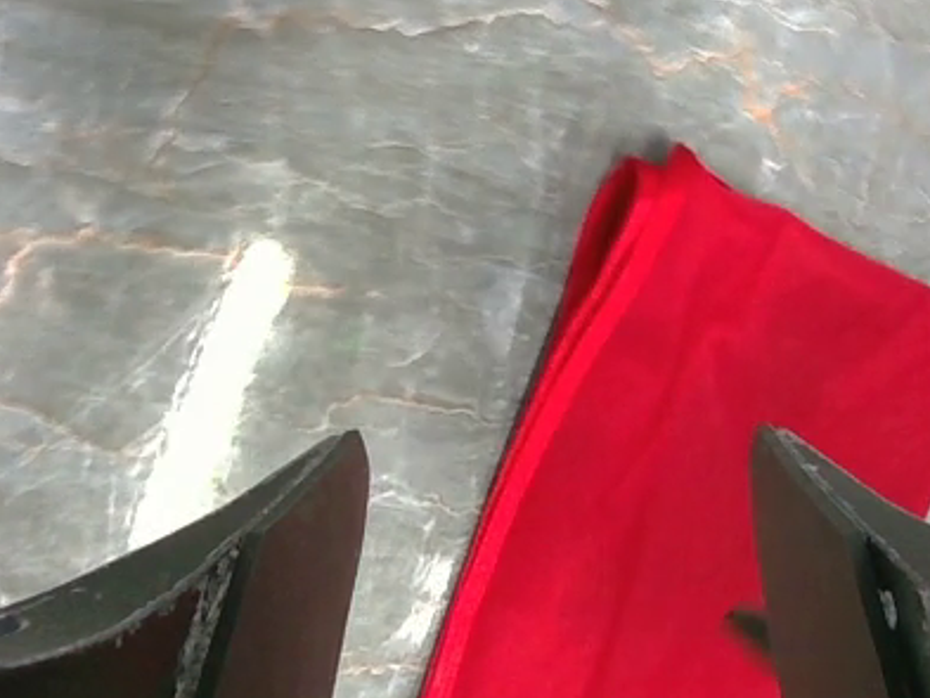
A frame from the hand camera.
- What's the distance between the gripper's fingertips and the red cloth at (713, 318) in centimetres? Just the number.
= 19.5
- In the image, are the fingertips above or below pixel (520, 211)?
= below
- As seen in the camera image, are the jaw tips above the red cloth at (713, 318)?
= no
